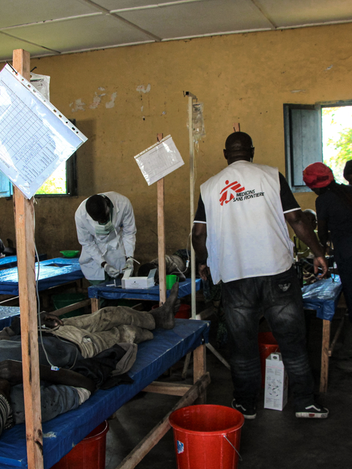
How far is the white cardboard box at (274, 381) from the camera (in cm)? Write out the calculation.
Edges: (277, 352), (275, 409)
Physical size ≈ 33.7 cm
Size in the image = √((277 - 275)² + (409 - 352)²) = 57 px
Focal length ≈ 510 px
Distance = focal length · physical size / size in the image = 510 · 33.7 / 57 = 301.5 cm
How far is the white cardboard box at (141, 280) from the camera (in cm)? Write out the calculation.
Edges: (121, 284), (154, 277)
Physical size ≈ 23.0 cm
Size in the image = √((154 - 121)² + (284 - 277)²) = 34 px
Distance = focal length · physical size / size in the image = 510 · 23.0 / 34 = 345.0 cm
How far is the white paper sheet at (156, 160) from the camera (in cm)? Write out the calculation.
Edges: (141, 171), (177, 148)
Physical size ≈ 24.7 cm
Size in the image = √((177 - 141)² + (171 - 148)²) = 43 px
Distance = focal length · physical size / size in the image = 510 · 24.7 / 43 = 293.0 cm
